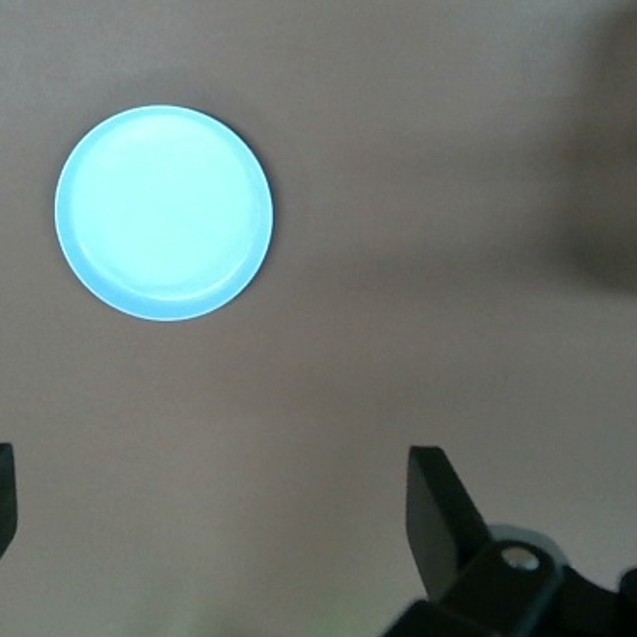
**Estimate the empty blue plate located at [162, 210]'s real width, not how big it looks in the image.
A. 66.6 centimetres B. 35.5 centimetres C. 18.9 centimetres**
C

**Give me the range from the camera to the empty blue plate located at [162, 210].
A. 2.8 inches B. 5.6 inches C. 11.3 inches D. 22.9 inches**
D

